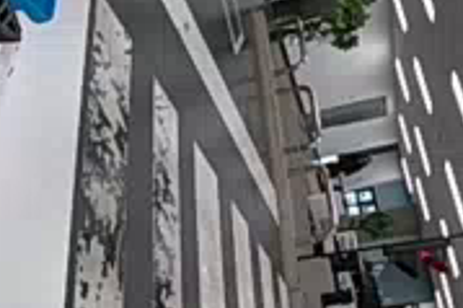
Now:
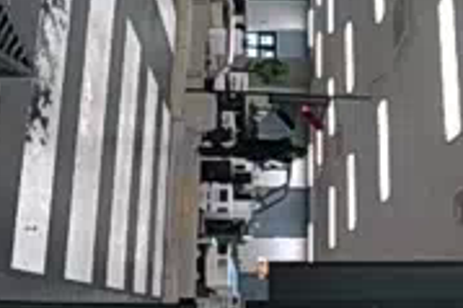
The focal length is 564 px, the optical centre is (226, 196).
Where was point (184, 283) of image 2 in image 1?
out of view
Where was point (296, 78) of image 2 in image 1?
[404, 227]
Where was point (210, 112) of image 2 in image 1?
[326, 276]
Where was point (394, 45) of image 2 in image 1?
out of view
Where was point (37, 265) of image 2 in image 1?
out of view
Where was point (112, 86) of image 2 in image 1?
[227, 267]
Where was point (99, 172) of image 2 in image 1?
out of view
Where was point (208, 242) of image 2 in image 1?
out of view
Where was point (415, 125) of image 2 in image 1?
out of view
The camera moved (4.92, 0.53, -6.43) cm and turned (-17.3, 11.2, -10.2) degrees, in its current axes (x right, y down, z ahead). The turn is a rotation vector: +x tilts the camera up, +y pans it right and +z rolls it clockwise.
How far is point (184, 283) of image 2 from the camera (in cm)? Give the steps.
Same point in image 1: out of view, so can't triangulate
Depth ≈ 754.1 cm
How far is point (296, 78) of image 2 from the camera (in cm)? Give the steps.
Same point in image 1: (404, 227)
Lens distortion: small
With the camera's turn undone = (404, 227) rotated by (17.3, -11.2, 10.2) degrees = (298, 78)
Shift in x = 298 − 296 = 2 px, too small to triangulate
Depth ≈ 1026.5 cm
